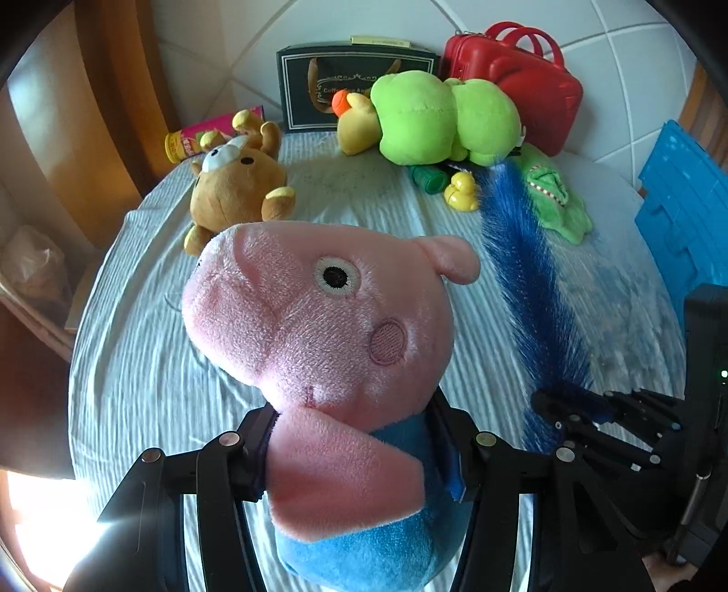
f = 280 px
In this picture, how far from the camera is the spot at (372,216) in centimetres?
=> 33.9 cm
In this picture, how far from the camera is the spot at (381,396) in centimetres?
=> 8.2 cm
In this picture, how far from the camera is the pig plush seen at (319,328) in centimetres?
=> 7.8 cm
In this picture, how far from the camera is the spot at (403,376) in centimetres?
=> 8.5 cm
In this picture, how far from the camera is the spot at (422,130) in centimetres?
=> 27.0 cm
